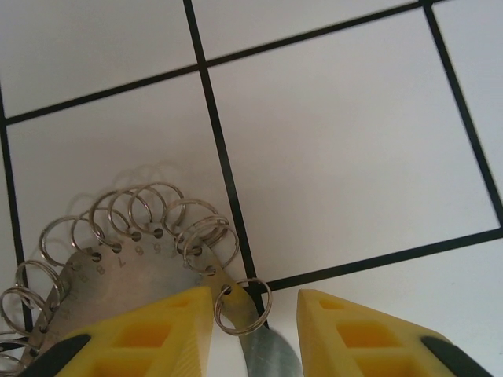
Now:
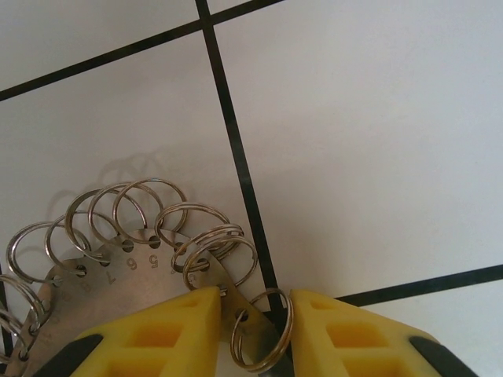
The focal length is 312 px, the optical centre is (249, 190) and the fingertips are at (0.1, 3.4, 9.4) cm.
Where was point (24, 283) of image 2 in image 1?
[50, 266]
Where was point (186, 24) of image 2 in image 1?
[186, 67]
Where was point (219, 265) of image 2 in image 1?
[209, 251]
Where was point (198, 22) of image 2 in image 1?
[196, 65]
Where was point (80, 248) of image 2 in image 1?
[99, 237]
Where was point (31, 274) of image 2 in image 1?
[56, 259]
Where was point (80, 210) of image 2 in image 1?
[100, 207]
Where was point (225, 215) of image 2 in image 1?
[215, 208]
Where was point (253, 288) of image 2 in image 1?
[235, 267]
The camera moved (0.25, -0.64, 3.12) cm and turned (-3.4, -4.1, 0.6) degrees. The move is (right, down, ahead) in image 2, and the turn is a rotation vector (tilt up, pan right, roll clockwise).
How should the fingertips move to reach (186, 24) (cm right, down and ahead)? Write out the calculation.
In image 1: (186, 67)
Lens distortion: small
Without the rotation = (186, 67) rotated by (3.4, 4.1, -0.6) degrees = (206, 47)
Shift in y = 47 - 24 = 23 px
Pixels from centre = 47 - 190 = -143 px
Depth = (focal length * move down - pixels from centre * move ahead) / shift = (312 * (-0.64) - (-143) * 3.12) / 23 = (-199.68 - (-446.16)) / 23 = 246.48 / 23 = 10.7 cm
Right of the camera = (x - centre x) * depth / focal length = (186 - 249) * 10.7 / 312 = -2.2 cm
Down from the camera = (y - centre y) * depth / focal length = (24 - 190) * 10.7 / 312 = -5.7 cm
From the fingertips = (right, down, depth) - fingertips = (-2.2, -5.7, 10.7) - (0.1, 3.4, 9.4) = (-2.3, -9.1, 1.3) cm
Would closing now pinch that exact spot? no
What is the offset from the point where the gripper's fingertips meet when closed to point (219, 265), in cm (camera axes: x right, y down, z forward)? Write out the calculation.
In image 1: (209, 251)
Lens distortion: small
Without the rotation = (209, 251) rotated by (3.4, 4.1, -0.6) degrees = (232, 232)
Shift in y = 232 - 265 = -33 px
Pixels from centre = 232 - 190 = 42 px
Depth = (focal length * move down - pixels from centre * move ahead) / shift = (312 * (-0.64) - 42 * 3.12) / (-33) = (-199.68 - 131.04) / (-33) = -330.72 / (-33) = 10.0 cm
Right of the camera = (x - centre x) * depth / focal length = (219 - 249) * 10.0 / 312 = -1.0 cm
Down from the camera = (y - centre y) * depth / focal length = (265 - 190) * 10.0 / 312 = 2.4 cm
From the fingertips = (right, down, depth) - fingertips = (-1.0, 2.4, 10.0) - (0.1, 3.4, 9.4) = (-1.1, -1.0, 0.6) cm
Would closing now pinch that exact spot? maybe
